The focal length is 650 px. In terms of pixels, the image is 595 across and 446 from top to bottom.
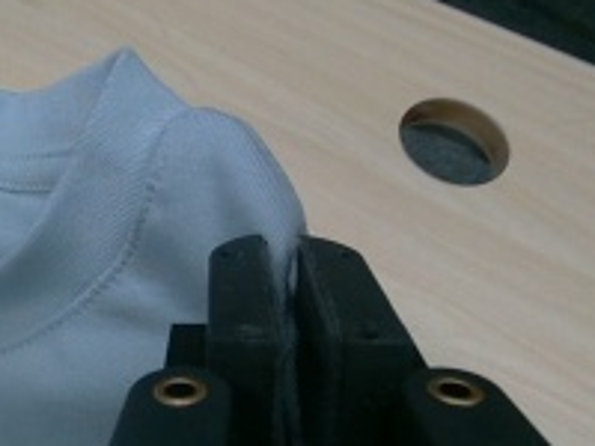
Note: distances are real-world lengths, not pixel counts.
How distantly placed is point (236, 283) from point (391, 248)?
0.183 m

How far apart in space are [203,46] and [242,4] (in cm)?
3.7

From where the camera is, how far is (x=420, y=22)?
0.343m

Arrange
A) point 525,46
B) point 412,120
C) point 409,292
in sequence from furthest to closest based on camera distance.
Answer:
point 525,46 > point 412,120 > point 409,292

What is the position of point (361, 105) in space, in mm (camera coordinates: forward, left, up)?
(304, -28, 54)

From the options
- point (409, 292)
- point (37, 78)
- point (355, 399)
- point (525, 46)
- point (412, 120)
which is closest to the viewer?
point (355, 399)

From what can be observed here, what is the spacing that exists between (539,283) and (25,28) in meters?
0.253

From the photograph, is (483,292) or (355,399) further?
(483,292)

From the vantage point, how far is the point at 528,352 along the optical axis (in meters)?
0.250

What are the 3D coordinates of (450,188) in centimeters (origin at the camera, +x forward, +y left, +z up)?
(28.6, -6.4, 1.4)

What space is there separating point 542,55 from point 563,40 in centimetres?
120.1

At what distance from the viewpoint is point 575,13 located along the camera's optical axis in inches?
58.40

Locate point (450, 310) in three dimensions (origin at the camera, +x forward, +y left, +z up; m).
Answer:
(0.254, -0.057, -0.034)

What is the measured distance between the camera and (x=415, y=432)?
68 mm

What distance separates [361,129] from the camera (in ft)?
0.970

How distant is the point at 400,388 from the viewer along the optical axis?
7.4cm

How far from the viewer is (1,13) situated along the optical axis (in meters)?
0.298

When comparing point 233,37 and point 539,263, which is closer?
point 539,263

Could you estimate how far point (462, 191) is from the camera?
0.286 metres

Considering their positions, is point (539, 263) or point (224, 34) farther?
point (224, 34)

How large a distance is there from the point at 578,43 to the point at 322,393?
152.1 cm

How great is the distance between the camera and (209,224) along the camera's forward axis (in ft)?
0.354
